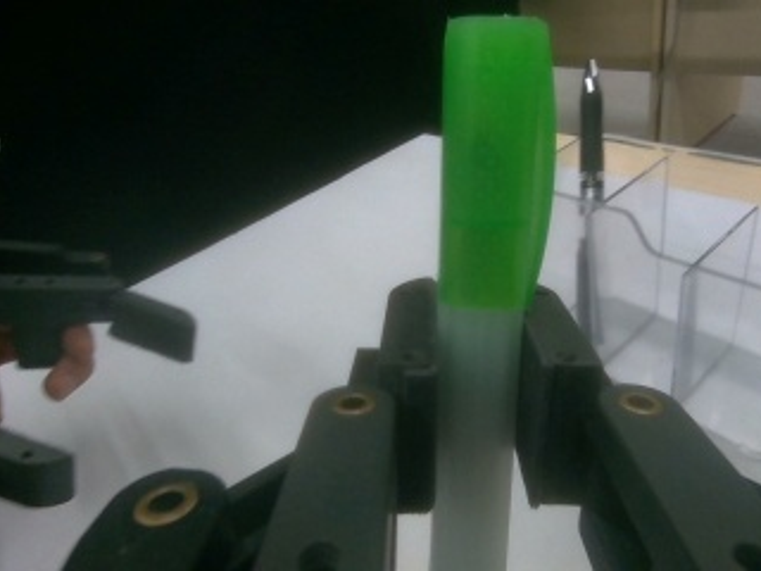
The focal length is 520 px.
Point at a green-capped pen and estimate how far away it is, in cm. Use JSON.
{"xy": [498, 160], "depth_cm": 7.3}
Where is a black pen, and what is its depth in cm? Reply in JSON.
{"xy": [593, 153], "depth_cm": 25.4}
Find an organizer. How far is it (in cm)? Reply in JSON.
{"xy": [719, 255], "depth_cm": 20.7}
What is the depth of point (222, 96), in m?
0.603
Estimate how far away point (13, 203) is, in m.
0.459
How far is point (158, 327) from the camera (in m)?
0.237
